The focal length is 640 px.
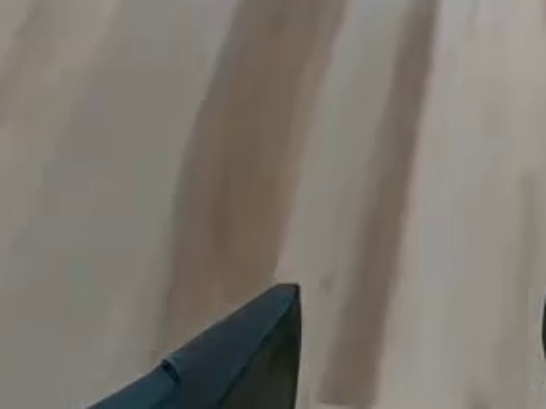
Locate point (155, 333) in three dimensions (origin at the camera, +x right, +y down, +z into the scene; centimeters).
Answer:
(-3.7, 4.2, 21.6)

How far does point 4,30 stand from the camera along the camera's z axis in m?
0.252

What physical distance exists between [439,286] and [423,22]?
0.125m

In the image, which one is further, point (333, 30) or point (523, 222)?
point (333, 30)

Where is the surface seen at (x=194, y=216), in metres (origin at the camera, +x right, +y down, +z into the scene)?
(-0.027, 0.004, 0.233)

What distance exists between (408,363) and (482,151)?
3.83 inches

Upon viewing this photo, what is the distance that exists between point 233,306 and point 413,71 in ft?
0.424

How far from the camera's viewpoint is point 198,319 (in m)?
0.219

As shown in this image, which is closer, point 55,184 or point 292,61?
point 55,184

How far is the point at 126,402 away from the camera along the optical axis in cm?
6.8

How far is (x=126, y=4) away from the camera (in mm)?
264

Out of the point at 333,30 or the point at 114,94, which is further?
the point at 333,30

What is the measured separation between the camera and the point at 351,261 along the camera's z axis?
0.234 metres

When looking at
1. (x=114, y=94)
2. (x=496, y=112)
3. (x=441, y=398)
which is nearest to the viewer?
(x=441, y=398)

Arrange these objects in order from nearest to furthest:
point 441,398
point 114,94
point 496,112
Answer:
point 441,398 → point 114,94 → point 496,112

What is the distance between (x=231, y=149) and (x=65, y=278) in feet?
0.240

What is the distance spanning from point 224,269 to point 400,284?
65 millimetres

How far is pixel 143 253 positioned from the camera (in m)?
0.226

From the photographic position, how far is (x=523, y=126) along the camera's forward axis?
0.269m

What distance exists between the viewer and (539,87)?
0.279 m

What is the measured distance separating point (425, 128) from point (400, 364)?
0.100 metres

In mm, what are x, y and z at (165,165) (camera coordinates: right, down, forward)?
(-38, -14, 239)

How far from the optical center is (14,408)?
202 mm
